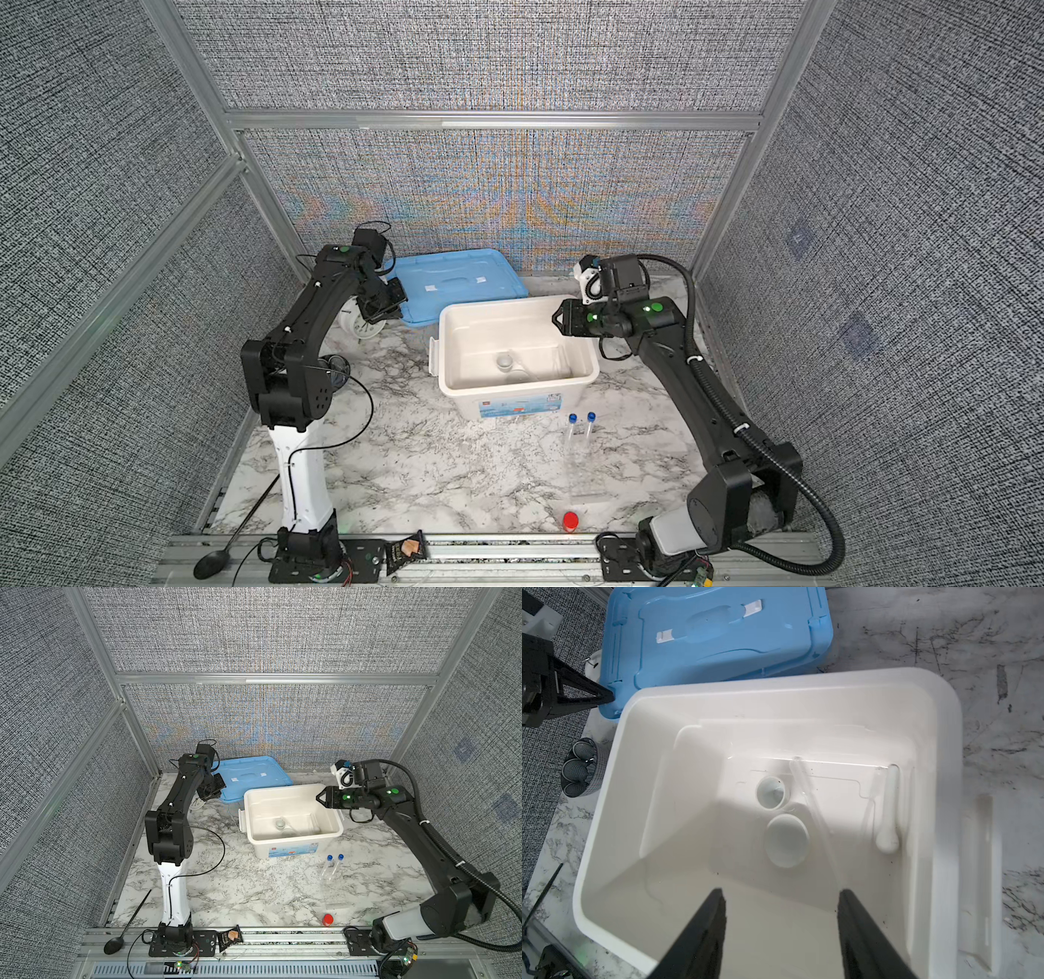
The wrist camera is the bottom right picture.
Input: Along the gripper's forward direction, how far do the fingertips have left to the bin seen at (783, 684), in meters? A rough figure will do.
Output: 0.15 meters
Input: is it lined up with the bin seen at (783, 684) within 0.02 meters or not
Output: No
